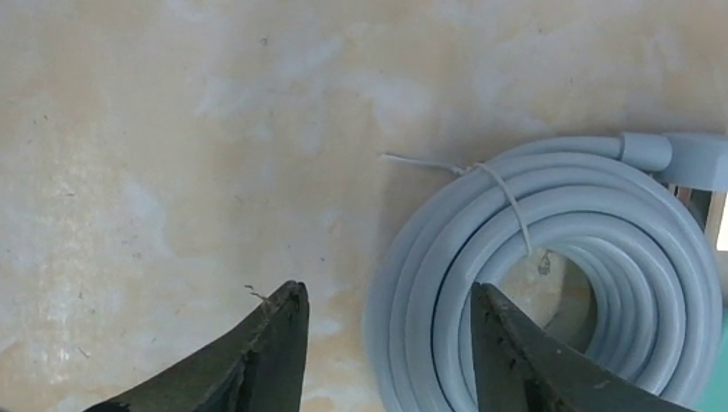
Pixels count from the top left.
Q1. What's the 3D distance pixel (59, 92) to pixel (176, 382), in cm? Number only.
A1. 14.1

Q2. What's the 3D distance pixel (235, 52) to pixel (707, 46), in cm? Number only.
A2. 15.9

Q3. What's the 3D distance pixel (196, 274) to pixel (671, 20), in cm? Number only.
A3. 18.1

